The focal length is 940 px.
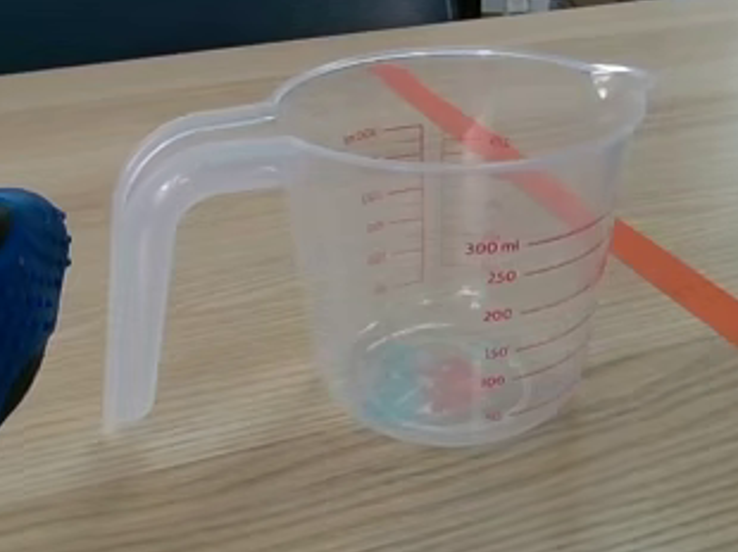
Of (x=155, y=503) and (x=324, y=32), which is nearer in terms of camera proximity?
(x=155, y=503)

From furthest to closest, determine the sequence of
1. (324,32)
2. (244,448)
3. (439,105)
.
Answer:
(324,32) → (439,105) → (244,448)

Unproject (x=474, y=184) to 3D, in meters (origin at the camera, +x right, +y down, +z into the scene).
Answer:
(0.022, -0.019, 0.197)

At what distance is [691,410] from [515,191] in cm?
10.8

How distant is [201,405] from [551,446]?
0.10 m

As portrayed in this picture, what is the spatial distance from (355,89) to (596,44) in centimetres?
38.3

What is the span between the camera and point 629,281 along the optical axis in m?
0.33

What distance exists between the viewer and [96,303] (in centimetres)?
32.1

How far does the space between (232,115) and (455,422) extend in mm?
97

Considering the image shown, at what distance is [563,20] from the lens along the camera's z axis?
0.67m

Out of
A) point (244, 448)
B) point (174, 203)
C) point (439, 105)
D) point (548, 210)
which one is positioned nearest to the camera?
point (548, 210)

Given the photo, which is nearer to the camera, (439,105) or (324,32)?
(439,105)

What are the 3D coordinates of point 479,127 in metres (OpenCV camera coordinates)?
(0.033, -0.044, 0.277)

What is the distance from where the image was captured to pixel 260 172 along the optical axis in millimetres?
226

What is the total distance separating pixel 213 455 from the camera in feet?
0.82

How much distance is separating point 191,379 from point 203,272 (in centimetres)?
6.9

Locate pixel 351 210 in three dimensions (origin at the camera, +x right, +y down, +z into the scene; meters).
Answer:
(-0.004, -0.015, 0.212)

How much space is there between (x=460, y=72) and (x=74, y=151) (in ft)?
0.80

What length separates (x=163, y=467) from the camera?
0.809 ft

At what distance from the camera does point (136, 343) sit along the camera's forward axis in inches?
9.54

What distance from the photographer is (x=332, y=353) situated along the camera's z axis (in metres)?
0.25

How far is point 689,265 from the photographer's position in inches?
13.52

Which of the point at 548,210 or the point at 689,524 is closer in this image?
the point at 548,210
